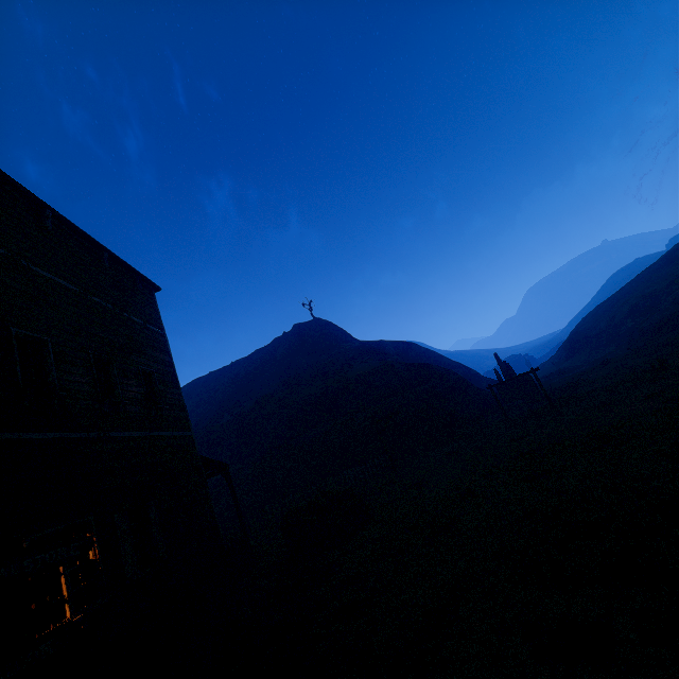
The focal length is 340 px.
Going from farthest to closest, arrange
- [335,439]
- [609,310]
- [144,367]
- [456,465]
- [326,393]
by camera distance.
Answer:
[609,310], [326,393], [335,439], [456,465], [144,367]

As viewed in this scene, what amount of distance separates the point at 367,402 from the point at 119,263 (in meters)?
18.4

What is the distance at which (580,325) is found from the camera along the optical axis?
51.3 meters

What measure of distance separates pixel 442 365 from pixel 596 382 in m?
26.2

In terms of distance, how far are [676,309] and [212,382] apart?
182 ft

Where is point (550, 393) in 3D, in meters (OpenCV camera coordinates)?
(14.71, 3.74, 23.72)

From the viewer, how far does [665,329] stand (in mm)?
26016

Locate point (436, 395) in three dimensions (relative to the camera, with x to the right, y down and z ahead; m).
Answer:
(6.92, 3.97, 24.19)

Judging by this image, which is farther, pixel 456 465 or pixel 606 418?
pixel 456 465

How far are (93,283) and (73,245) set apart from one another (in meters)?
1.15

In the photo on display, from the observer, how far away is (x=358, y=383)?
89.7 feet

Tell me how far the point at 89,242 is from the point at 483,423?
860 inches

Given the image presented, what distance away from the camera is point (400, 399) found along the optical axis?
77.7 ft

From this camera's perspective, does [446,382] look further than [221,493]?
Yes

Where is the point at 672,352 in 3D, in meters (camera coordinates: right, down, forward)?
(18.89, 0.75, 19.28)

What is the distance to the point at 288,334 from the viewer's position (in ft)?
176

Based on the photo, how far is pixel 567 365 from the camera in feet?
136

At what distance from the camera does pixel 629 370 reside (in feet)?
63.3

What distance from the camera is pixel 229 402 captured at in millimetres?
41188

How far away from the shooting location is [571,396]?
17.6m

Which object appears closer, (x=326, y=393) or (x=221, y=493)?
(x=221, y=493)

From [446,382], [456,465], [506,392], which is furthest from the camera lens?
[446,382]

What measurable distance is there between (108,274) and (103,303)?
1511mm
